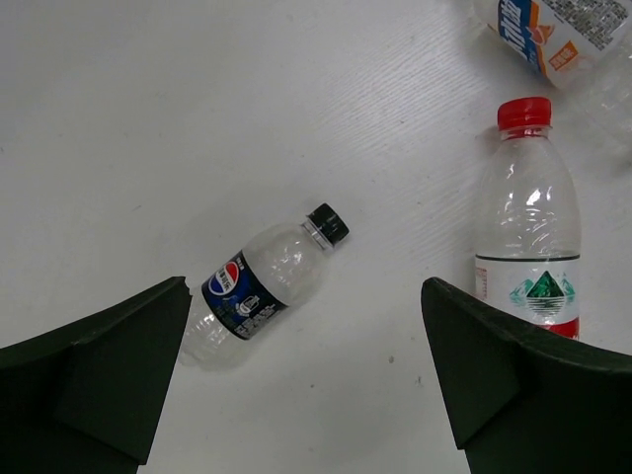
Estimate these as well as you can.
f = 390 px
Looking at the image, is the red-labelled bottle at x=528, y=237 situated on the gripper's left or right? From what I can see, right.
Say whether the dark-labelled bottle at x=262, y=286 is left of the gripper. yes
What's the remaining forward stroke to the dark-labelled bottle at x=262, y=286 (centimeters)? 6.3 cm in the pointing direction.
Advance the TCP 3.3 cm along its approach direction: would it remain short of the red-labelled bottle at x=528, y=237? yes
